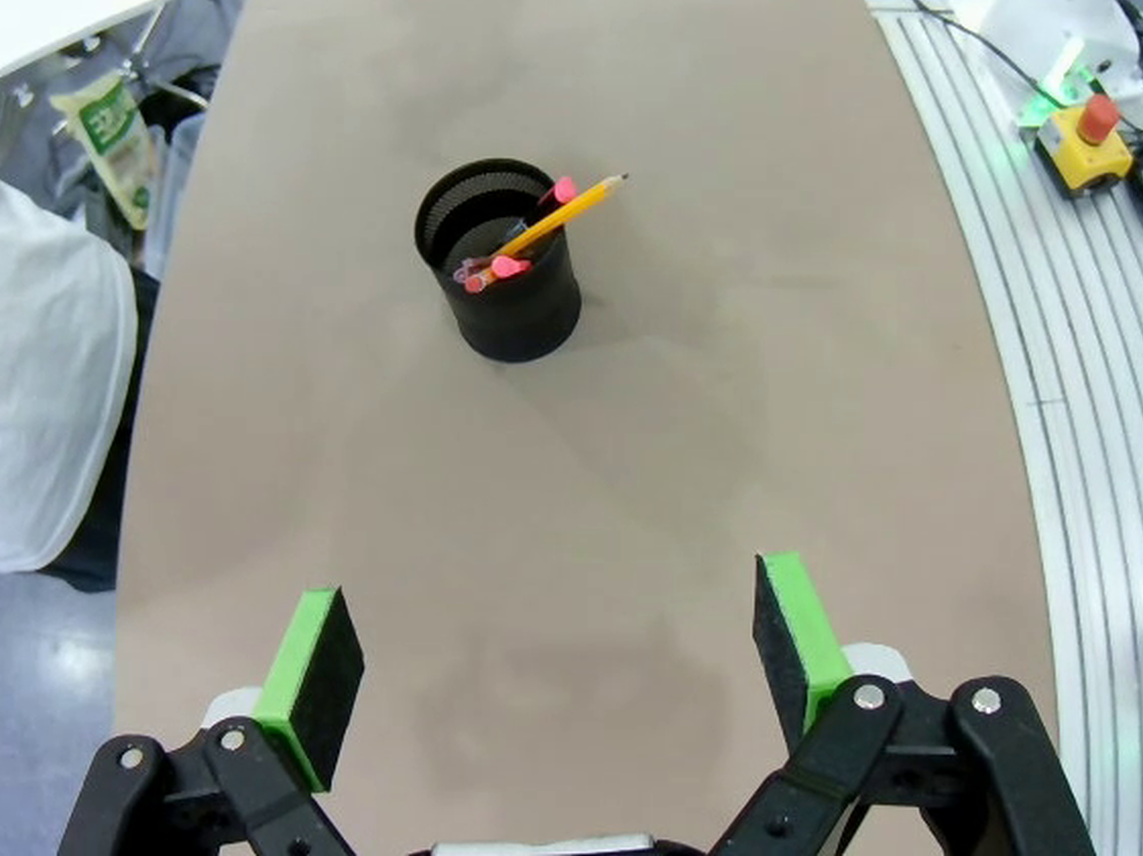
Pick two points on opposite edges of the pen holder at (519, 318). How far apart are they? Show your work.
Real size ≈ 12.4 cm
Opposite edges: (472, 163), (520, 360)
Size in the image = √((520 - 472)² + (360 - 163)²) = 203 px
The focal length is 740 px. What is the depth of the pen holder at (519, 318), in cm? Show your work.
Depth = focal length · real size / size in the image = 740 · 12.4 / 203 = 45.2 cm
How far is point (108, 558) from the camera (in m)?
0.678
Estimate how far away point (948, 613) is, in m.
0.369
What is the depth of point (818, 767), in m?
0.081
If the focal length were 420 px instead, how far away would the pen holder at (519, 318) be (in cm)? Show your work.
Depth = focal length · real size / size in the image = 420 · 12.4 / 203 = 25.7 cm
